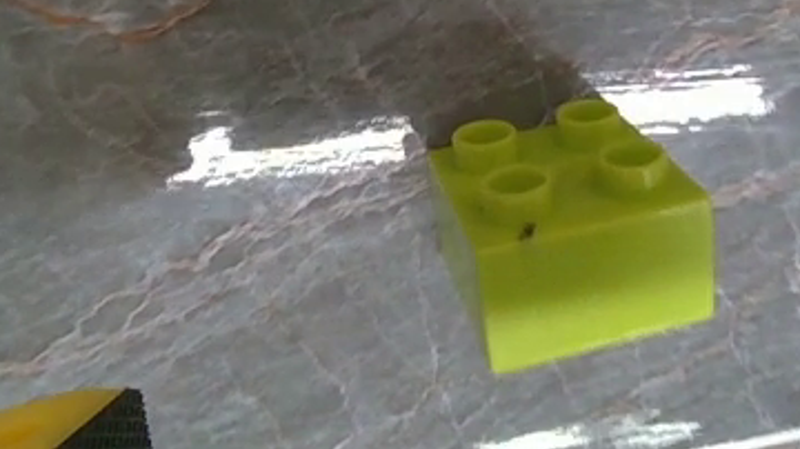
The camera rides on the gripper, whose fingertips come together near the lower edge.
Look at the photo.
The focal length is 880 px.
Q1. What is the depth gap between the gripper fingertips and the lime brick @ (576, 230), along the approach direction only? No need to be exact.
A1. 2 centimetres

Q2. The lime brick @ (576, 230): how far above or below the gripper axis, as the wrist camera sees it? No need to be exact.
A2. 1 centimetre up

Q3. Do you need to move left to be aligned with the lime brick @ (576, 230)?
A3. No

